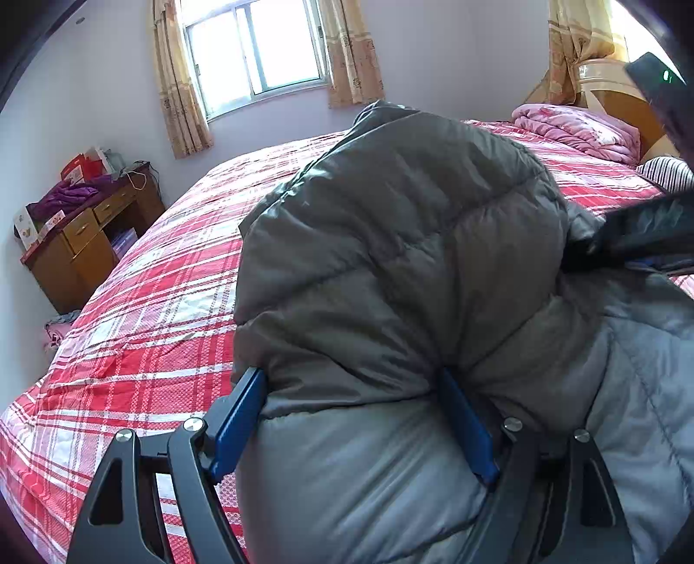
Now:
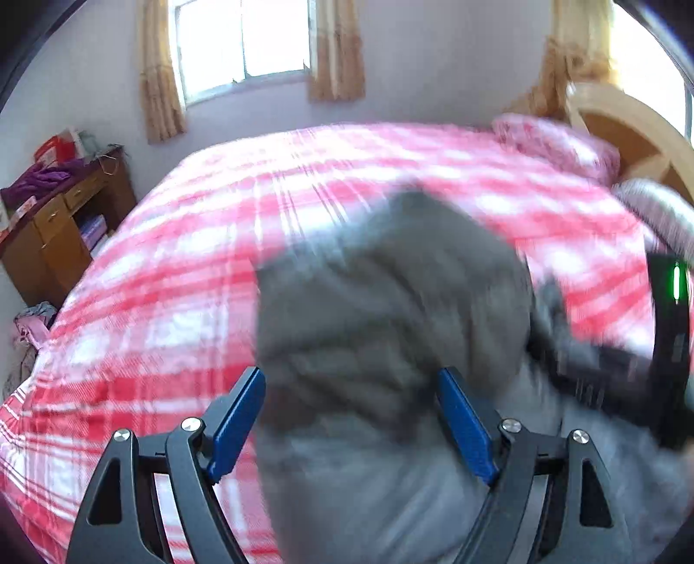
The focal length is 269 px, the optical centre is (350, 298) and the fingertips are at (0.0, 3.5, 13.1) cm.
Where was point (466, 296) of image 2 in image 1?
[448, 221]
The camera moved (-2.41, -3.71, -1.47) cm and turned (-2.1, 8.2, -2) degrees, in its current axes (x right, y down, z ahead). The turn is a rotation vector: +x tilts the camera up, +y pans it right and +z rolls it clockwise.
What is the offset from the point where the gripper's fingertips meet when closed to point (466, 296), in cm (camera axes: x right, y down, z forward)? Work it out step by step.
Match in image 1: (448, 221)
Lens distortion: small
Without the rotation = (448, 221) rotated by (2.1, -8.2, 2) degrees = (410, 216)
Disparity in y = 216 - 296 = -80 px
Pixels from centre = 216 - 298 = -82 px
Depth = (focal length * move down - pixels from centre * move ahead) / disparity = (269 * (-3.71) - (-82) * (-1.47)) / (-80) = (-997.99 - 120.54) / (-80) = -1118.53 / (-80) = 14.0 cm
Right of the camera ≈ 6.4 cm
Down from the camera ≈ -0.1 cm
From the fingertips = (right, down, depth) - fingertips = (6.4, -0.1, 14.0) - (0.0, 3.5, 13.1) = (6.4, -3.6, 0.9) cm
Between the fingers? no
